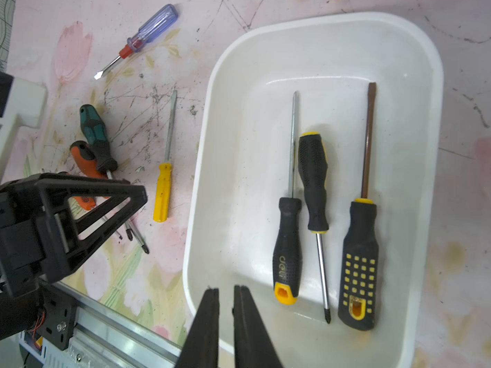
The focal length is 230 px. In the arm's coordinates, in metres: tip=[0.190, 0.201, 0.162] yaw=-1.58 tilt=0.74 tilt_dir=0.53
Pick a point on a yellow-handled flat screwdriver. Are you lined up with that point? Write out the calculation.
Yellow-handled flat screwdriver: at (162, 195)
Spot straight below the gripper: (286, 249)
Gap right in the image ≈ -0.150 m
Gap up in the image ≈ 0.048 m
Image right, in the arm's axes = (cos(yaw), sin(yaw)) = (cos(-1.58), sin(-1.58)) = (-0.009, -1.000)
Image up, in the arm's axes = (-sin(yaw), cos(yaw)) = (1.000, -0.009)
Move = gap right × image right + gap up × image up = -0.150 × (-0.009, -1.000) + 0.048 × (1.000, -0.009) = (0.049, 0.150) m
New position = tip + move = (0.190, 0.201) + (0.049, 0.150) = (0.239, 0.351) m
Length of the move = √(0.049² + 0.150²) = 0.158 m
Lined up (within 0.02 m)? 0.158 ≥ 0.02, so no
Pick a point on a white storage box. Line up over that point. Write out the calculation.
White storage box: at (207, 126)
Spot straight below the gripper: (286, 249)
Gap right in the image ≈ -0.058 m
Gap up in the image ≈ 0.101 m
Image right, in the arm's axes = (cos(yaw), sin(yaw)) = (cos(-1.58), sin(-1.58)) = (-0.009, -1.000)
Image up, in the arm's axes = (-sin(yaw), cos(yaw)) = (1.000, -0.009)
Move = gap right × image right + gap up × image up = -0.058 × (-0.009, -1.000) + 0.101 × (1.000, -0.009) = (0.102, 0.057) m
New position = tip + move = (0.190, 0.201) + (0.102, 0.057) = (0.292, 0.258) m
Length of the move = √(0.102² + 0.057²) = 0.117 m
Lined up before moving (within 0.02 m)? 0.117 ≥ 0.02, so no
